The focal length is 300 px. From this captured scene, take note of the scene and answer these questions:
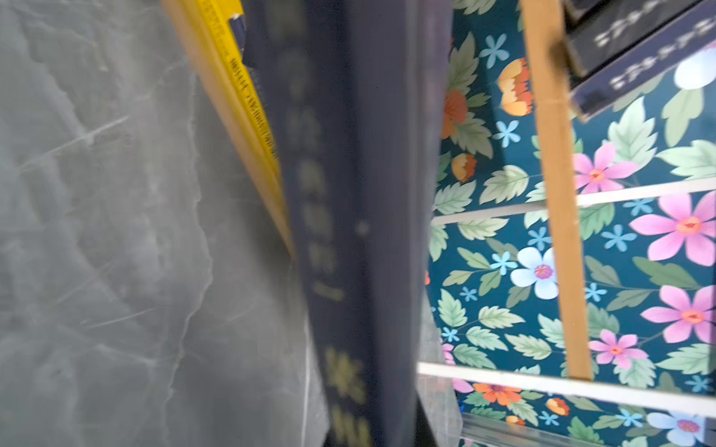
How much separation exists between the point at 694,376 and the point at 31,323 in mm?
677

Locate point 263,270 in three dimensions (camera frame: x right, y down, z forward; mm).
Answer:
(-72, 34, 241)

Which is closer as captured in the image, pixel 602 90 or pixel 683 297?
pixel 602 90

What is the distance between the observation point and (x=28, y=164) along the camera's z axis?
0.14 meters

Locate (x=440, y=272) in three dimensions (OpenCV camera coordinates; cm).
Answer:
(14.5, 7.8, 51.6)

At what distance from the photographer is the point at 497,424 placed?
23.80 inches

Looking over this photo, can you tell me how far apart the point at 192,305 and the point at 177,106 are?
0.389ft

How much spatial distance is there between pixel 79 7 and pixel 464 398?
2.426ft

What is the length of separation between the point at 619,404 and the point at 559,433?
13.1 cm

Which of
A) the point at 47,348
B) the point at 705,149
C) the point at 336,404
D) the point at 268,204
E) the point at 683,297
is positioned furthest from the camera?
the point at 683,297

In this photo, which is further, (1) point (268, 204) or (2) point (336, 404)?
(1) point (268, 204)

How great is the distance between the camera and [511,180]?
399 mm

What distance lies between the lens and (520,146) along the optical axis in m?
0.38

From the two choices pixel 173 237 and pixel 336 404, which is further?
pixel 173 237

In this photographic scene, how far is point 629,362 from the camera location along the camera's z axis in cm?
43.0

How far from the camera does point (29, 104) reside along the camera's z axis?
0.473 feet

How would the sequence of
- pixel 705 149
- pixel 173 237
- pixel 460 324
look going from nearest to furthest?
1. pixel 173 237
2. pixel 705 149
3. pixel 460 324

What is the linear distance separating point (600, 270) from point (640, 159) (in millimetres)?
147

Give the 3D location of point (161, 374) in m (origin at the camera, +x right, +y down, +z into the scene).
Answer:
(-0.110, 0.080, 0.180)

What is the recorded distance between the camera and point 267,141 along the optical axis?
0.642 feet

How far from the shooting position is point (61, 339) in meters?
0.15

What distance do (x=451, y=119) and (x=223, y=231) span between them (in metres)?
0.32

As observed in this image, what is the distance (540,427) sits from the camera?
563 millimetres
